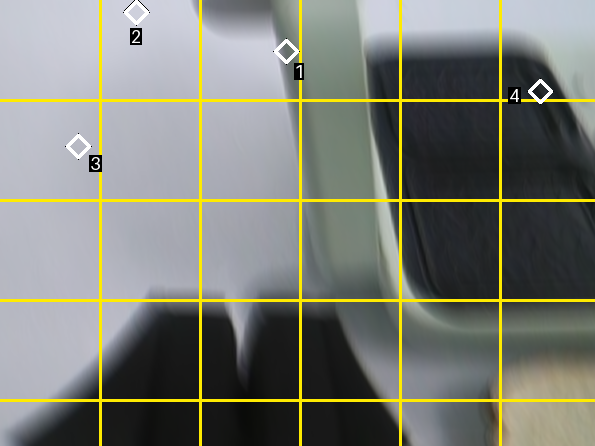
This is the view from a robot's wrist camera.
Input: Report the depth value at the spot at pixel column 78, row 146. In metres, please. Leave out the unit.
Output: 0.567
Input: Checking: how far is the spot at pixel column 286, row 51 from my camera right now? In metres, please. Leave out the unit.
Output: 0.266
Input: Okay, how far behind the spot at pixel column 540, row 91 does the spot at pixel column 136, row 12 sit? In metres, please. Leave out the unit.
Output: 0.179
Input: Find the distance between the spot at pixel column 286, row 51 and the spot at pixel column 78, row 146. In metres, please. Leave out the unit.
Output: 0.347
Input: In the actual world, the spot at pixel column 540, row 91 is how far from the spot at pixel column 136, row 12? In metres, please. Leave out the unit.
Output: 0.399
